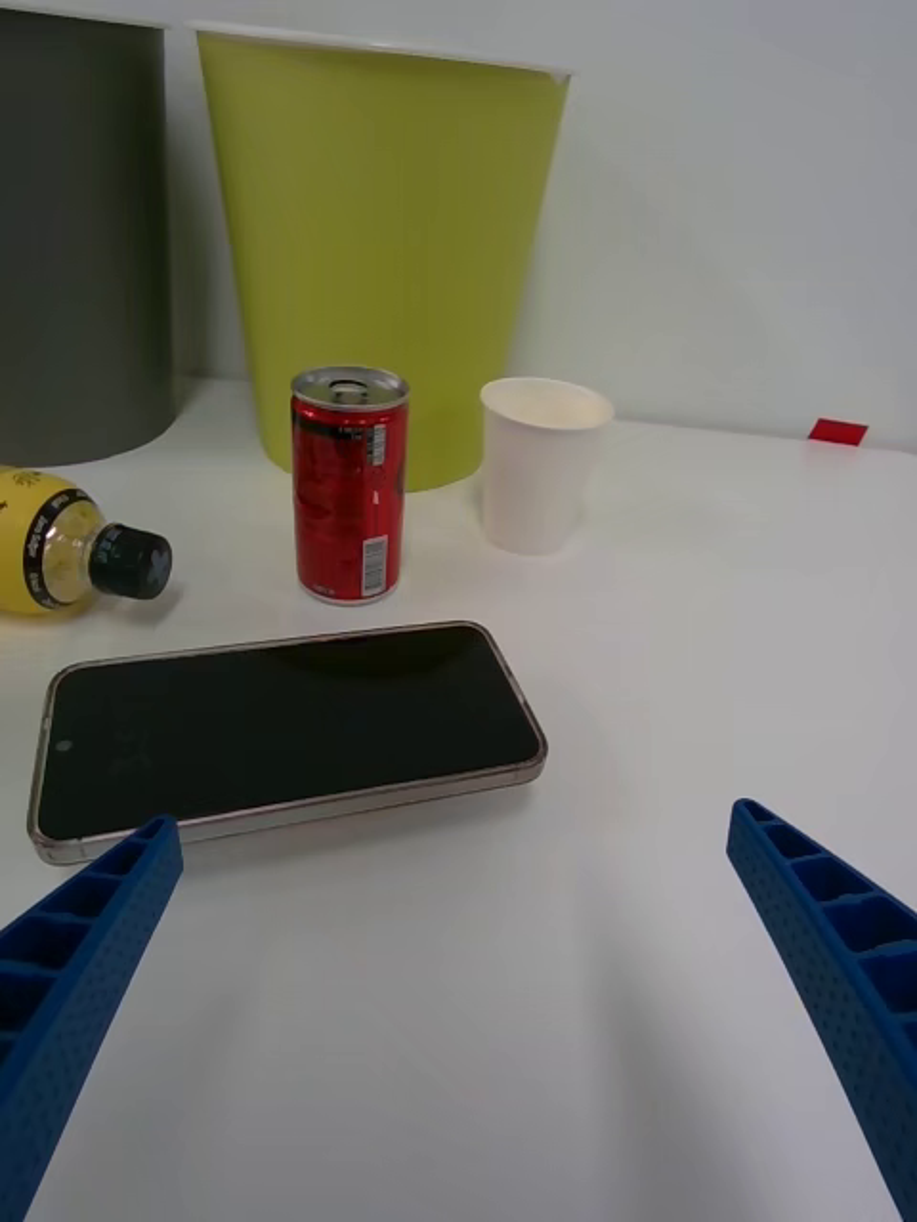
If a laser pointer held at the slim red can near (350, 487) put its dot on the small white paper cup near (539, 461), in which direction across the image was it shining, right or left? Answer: Right
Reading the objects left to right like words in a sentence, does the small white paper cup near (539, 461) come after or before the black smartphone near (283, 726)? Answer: After
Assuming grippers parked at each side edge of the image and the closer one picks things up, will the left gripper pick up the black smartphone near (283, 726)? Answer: Yes
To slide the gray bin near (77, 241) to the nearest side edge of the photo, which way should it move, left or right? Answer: Left
